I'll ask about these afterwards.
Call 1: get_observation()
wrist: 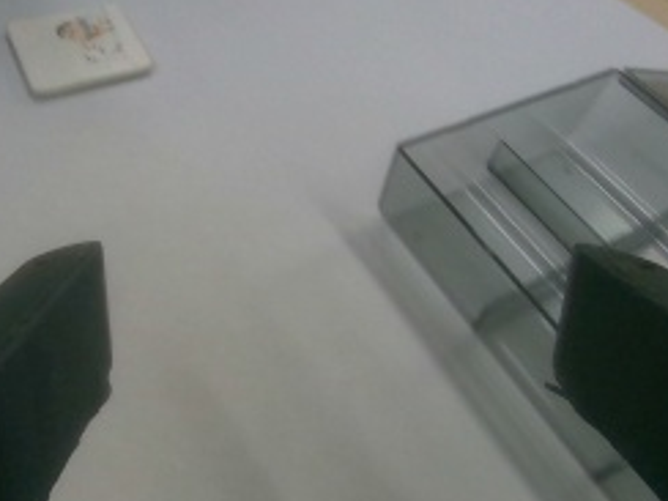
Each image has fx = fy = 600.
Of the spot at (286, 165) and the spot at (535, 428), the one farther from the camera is the spot at (286, 165).
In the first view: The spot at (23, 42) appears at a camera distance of 278 mm.
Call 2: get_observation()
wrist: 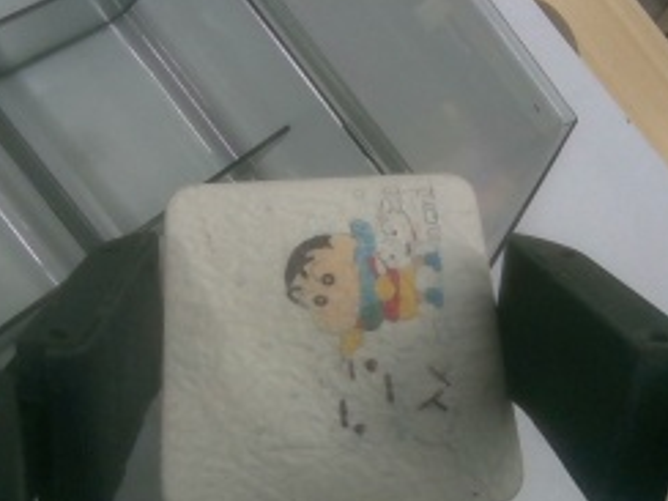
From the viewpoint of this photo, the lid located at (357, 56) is 206 mm away.
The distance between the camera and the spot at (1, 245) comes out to 142 mm.
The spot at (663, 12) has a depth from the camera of 1328 mm.
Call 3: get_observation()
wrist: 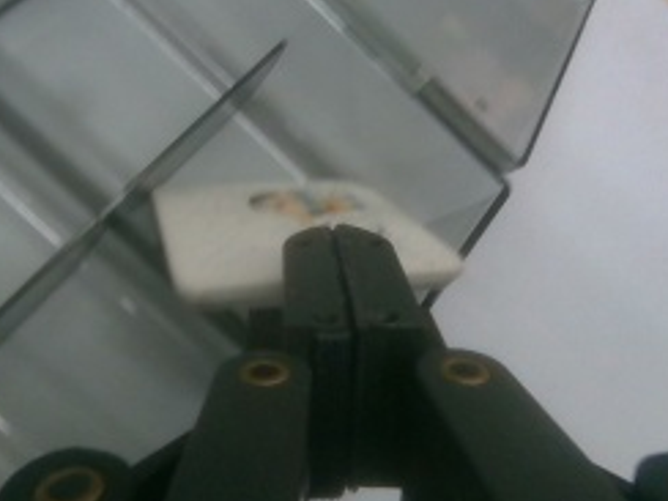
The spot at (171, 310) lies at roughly 145 mm from the camera.
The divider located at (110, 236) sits 143 mm from the camera.
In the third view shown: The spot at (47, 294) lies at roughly 135 mm from the camera.
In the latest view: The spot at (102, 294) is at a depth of 140 mm.
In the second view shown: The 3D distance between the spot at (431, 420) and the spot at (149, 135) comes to 119 mm.
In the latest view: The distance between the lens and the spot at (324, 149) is 172 mm.
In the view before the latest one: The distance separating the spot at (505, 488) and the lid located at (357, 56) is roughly 158 mm.
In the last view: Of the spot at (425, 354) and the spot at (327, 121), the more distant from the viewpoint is the spot at (327, 121).
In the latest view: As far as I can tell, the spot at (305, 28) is 174 mm from the camera.
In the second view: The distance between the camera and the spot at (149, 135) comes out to 166 mm.
